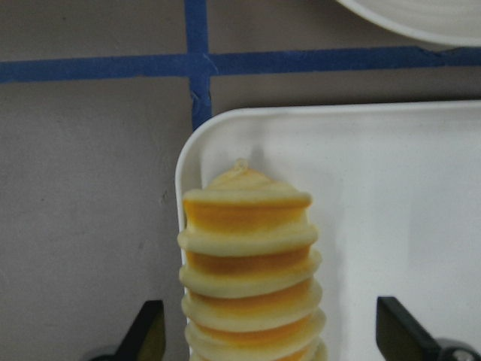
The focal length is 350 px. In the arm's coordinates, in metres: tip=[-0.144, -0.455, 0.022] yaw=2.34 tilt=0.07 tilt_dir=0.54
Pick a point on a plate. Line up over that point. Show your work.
Plate: at (389, 172)
Where the gripper would land: (267, 306)
Offset right in the picture ≈ 0.062 m
Offset up in the picture ≈ 0.057 m
Picture right, in the arm's axes = (cos(yaw), sin(yaw)) = (cos(2.34), sin(2.34)) = (-0.696, 0.718)
Picture up, in the arm's axes = (-sin(yaw), cos(yaw)) = (-0.718, -0.696)
Move = offset right · picture right + offset up · picture up = 0.062 · (-0.696, 0.718) + 0.057 · (-0.718, -0.696) = (-0.084, 0.005) m
Goal = tip + move = (-0.144, -0.455) + (-0.084, 0.005) = (-0.228, -0.450) m
Length of the move = √((-0.084)² + 0.005²) = 0.084 m
Lined up before moving (within 0.02 m)? 0.084 ≥ 0.02, so no
